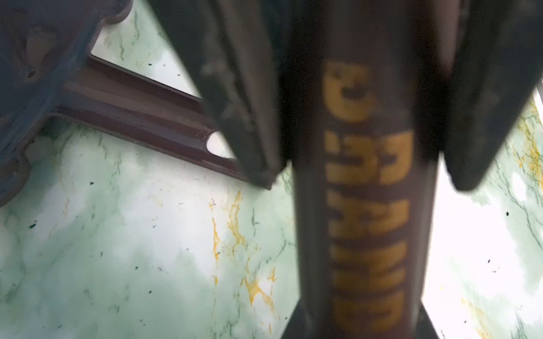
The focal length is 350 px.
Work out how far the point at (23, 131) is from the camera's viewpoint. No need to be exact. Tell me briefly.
About 7in from the camera.
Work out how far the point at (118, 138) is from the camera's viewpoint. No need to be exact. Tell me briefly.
About 7in from the camera.
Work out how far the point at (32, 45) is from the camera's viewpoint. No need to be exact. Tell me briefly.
About 8in from the camera.
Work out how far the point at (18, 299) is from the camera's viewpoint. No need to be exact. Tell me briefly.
About 7in from the camera.
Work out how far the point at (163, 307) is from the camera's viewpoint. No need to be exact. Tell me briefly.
About 8in from the camera.
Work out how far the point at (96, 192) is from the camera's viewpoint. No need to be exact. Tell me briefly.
About 8in from the camera.
